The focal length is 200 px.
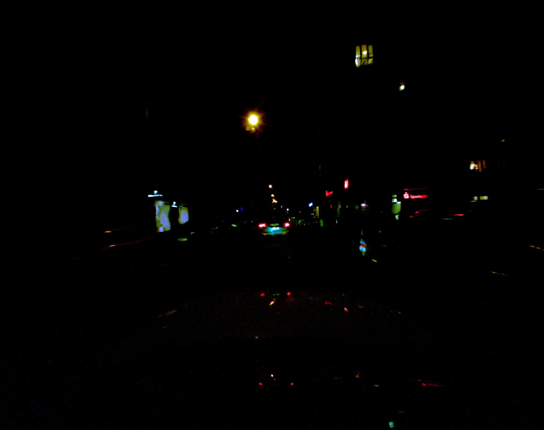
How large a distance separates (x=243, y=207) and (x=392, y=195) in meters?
38.2

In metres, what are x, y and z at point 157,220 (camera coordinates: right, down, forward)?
(-9.97, 0.57, 17.20)

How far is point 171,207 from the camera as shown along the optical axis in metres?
17.6

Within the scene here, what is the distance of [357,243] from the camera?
5.28m

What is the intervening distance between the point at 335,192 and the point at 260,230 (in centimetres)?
1524

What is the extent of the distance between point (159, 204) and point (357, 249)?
672 inches

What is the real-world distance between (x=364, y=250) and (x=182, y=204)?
19.6 m

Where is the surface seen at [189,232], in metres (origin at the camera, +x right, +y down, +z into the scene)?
(-4.96, 1.07, 11.68)

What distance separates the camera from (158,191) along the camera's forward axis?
568 inches

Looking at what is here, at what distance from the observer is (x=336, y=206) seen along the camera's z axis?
30274 mm

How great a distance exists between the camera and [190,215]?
2130 cm

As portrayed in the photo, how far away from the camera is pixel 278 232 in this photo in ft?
38.5

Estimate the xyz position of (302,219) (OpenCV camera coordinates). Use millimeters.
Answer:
(3484, 795, 26343)

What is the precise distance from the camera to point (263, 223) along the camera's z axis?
465 inches

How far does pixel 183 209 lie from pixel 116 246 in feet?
53.1

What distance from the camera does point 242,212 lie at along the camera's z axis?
51.9 metres

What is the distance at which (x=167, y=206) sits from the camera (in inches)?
685
